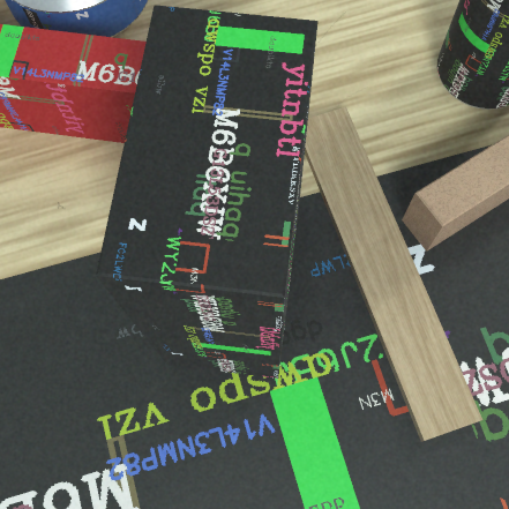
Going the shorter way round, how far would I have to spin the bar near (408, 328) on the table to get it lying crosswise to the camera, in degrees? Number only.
72
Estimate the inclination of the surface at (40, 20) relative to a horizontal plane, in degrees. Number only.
90
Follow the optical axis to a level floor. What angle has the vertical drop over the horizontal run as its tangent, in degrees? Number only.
69
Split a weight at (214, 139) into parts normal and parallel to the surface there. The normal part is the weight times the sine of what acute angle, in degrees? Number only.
90
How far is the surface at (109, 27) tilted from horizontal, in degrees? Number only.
90
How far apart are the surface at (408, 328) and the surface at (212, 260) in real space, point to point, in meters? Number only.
0.153
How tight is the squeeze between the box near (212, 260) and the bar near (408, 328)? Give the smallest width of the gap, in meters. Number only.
0.012
